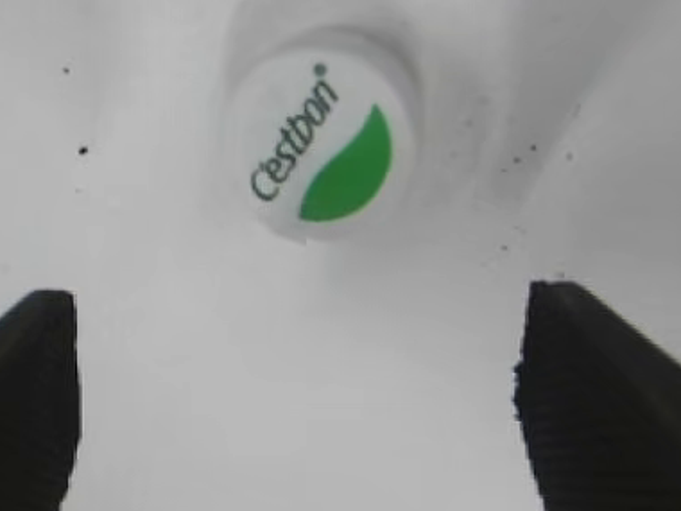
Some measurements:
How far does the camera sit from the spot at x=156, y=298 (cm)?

approximately 15.7 centimetres

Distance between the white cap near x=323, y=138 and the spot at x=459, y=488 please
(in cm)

approximately 7.0 centimetres

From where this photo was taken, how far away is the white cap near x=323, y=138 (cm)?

approximately 12.8 centimetres

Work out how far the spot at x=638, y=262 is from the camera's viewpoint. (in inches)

approximately 5.5 inches

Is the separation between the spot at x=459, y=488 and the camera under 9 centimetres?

no

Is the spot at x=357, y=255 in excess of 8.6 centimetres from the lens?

yes

